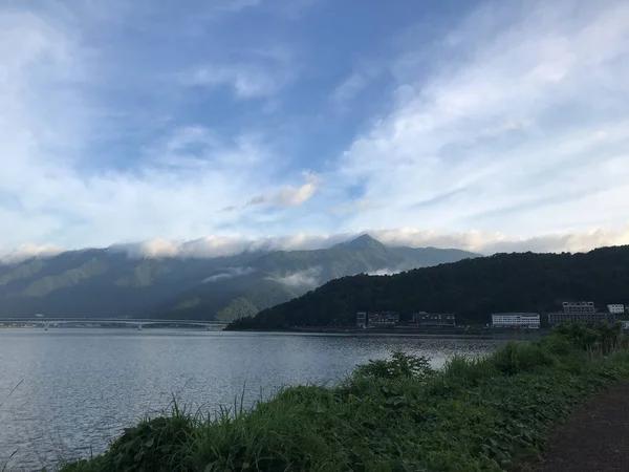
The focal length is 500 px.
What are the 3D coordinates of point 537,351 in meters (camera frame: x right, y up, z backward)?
(7.03, -3.66, -15.68)

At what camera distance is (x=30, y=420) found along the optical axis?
776 inches

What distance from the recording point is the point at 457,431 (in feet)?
23.0

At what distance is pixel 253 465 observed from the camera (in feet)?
16.0

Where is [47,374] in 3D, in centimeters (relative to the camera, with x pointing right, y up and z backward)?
(-1926, -1003, -3584)

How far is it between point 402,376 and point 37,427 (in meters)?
14.1

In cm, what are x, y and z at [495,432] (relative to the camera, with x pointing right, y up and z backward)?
(256, -278, -702)

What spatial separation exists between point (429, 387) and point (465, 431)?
144 inches

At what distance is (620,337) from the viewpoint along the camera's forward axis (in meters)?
24.1

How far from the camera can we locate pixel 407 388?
9.98m

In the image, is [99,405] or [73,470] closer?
[73,470]

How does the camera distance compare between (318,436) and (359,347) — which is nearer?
(318,436)

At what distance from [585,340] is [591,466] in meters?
17.3

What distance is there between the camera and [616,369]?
50.8 ft

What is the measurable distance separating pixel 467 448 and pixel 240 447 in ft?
9.85

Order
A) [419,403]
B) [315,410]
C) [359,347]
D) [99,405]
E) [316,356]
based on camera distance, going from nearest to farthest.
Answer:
[315,410]
[419,403]
[99,405]
[316,356]
[359,347]

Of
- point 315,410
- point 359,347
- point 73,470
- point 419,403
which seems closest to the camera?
point 73,470

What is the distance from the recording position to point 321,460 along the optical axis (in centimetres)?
523

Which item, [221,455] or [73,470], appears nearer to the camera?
[221,455]

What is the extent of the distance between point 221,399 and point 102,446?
7.77m

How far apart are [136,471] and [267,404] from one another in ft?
8.73

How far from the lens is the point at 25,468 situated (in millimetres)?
11898

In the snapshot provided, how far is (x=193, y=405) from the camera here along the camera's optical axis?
66.6 feet
